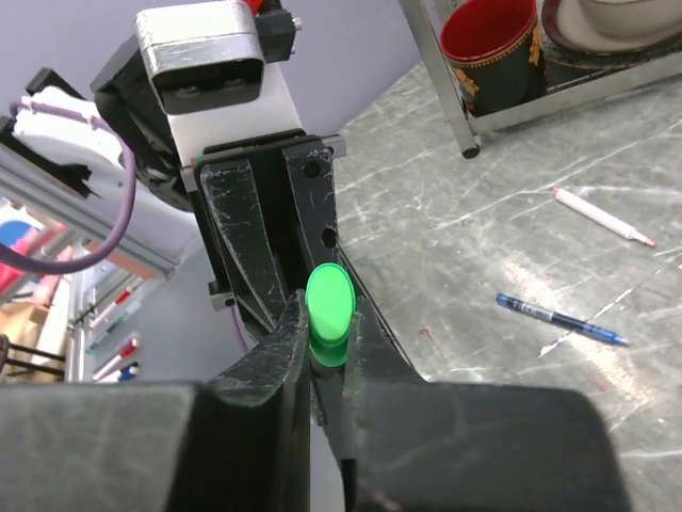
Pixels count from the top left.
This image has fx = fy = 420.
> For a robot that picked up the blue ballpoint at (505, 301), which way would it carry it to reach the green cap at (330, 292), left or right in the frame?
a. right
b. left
b
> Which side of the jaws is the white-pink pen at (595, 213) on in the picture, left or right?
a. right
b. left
a
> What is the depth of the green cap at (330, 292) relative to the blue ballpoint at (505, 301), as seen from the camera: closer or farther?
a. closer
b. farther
a
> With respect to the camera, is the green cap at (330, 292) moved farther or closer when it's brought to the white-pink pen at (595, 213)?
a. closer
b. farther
b
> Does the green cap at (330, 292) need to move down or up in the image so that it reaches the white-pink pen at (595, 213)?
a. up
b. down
a
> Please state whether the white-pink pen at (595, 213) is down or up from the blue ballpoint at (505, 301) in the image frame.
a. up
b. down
a
